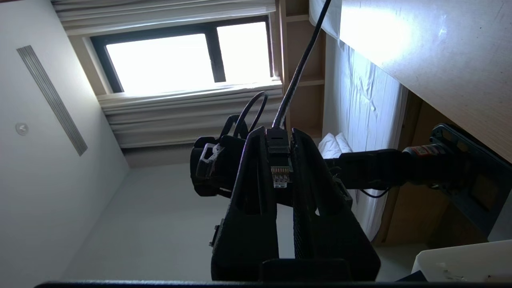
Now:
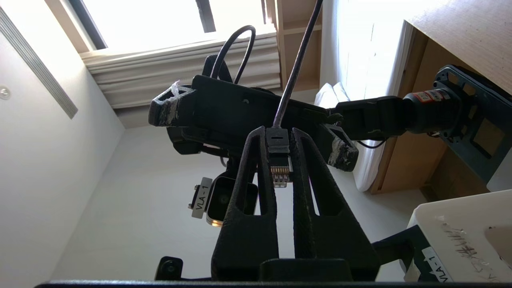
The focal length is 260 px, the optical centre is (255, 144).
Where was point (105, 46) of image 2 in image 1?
[121, 90]
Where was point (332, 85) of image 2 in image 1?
[334, 135]
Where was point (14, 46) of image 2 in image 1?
[40, 88]
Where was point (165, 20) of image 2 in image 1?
[179, 69]
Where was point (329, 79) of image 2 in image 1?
[331, 129]
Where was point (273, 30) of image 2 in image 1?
[279, 82]
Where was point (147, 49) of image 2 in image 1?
[160, 95]
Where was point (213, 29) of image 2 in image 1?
[223, 80]
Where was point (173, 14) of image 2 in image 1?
[187, 65]
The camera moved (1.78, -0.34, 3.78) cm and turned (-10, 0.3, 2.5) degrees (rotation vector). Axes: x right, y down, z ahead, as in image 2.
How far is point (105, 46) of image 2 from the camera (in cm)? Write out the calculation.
Same point in image 1: (121, 90)
Lens distortion: small
Without the rotation = (121, 90) rotated by (10, -0.3, -2.5) degrees = (109, 47)
Parallax in x = 109 - 105 = 4 px, too small to triangulate
Estimated depth ~ 239.3 cm
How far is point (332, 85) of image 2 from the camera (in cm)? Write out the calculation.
Same point in image 1: (334, 135)
Lens distortion: small
Without the rotation = (334, 135) rotated by (10, -0.3, -2.5) degrees = (333, 85)
Parallax in x = 333 - 332 = 1 px, too small to triangulate
Estimated depth ~ 205.7 cm
